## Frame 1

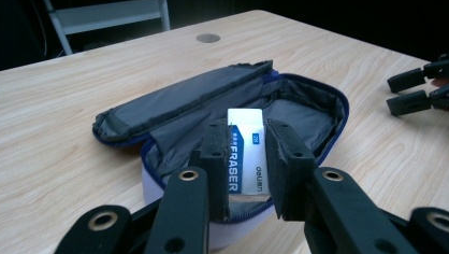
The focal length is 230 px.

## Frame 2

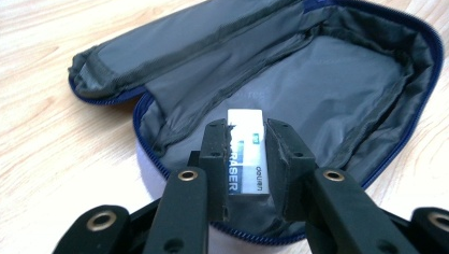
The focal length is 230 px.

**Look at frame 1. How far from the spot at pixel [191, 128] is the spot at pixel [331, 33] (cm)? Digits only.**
46.0

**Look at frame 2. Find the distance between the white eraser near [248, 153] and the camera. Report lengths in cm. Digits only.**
10.9

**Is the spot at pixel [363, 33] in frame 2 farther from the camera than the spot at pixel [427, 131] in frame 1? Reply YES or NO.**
NO

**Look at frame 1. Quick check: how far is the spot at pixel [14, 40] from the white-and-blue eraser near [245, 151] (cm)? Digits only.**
171.9

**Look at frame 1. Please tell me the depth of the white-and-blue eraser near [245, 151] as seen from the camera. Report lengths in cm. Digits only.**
11.1

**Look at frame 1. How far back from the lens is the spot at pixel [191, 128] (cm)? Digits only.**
23.9

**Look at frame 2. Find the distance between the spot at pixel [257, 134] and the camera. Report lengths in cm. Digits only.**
12.0

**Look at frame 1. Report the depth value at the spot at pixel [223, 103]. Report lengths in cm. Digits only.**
25.7

